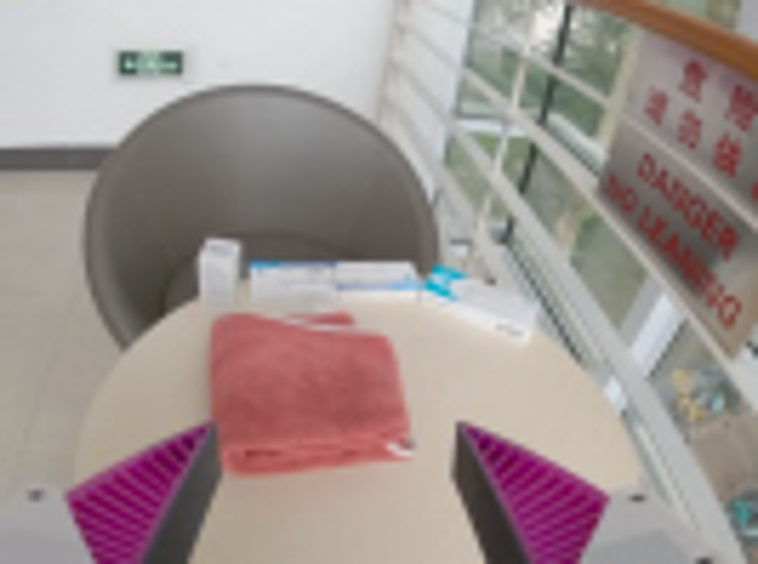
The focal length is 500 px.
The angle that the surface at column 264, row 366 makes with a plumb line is 88°.
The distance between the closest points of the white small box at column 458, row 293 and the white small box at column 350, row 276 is 14 millimetres.
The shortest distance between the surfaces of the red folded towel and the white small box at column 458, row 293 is 137 millimetres.
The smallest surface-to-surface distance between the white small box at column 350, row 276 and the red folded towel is 85 millimetres.
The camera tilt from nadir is 52°.
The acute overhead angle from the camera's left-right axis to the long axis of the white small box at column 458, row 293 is 23°.
